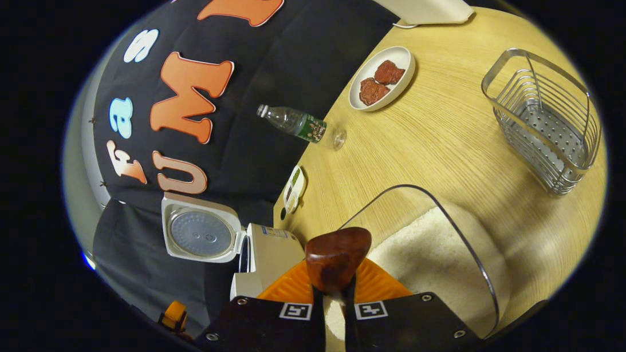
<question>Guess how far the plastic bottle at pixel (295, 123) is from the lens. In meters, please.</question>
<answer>0.382 m</answer>
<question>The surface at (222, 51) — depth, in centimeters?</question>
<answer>40.6 cm</answer>
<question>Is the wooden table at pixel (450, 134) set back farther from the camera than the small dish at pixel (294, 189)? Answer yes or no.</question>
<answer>no</answer>
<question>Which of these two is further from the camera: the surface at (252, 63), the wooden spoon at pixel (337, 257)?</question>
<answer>the surface at (252, 63)</answer>
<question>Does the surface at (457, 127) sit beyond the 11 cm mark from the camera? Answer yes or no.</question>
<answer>yes</answer>
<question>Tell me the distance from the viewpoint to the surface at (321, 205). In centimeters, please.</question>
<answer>45.9 cm</answer>
